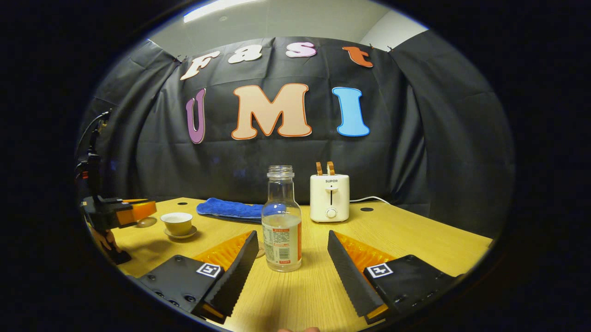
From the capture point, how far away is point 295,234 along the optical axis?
207mm

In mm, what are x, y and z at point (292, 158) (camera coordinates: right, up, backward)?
(-20, 59, -703)

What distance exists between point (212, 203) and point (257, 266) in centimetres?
47.7

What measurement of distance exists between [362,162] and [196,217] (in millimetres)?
796

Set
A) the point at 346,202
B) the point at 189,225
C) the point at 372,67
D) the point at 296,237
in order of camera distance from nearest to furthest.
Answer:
the point at 296,237 → the point at 189,225 → the point at 346,202 → the point at 372,67

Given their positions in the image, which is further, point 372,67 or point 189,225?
point 372,67

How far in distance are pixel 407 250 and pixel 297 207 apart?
282 millimetres

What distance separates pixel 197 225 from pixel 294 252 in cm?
37.6

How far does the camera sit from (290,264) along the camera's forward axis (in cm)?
20.7

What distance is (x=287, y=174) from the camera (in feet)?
0.721

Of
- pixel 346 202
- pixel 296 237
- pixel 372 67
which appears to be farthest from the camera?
pixel 372 67

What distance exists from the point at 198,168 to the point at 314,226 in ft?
2.339

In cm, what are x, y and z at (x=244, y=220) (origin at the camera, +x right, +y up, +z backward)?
(-18.3, -20.2, -46.8)

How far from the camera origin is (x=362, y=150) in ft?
2.238

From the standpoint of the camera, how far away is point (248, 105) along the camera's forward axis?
2.246ft

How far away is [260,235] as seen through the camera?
0.369 metres

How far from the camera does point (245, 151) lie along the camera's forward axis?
705mm

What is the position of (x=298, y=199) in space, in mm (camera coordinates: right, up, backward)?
(14, -175, -738)

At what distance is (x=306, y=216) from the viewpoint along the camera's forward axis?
0.575 m

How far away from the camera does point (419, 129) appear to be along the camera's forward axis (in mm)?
610

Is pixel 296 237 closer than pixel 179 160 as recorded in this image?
Yes

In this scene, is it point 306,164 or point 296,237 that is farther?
point 306,164

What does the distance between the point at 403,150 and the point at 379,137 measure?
0.542 feet
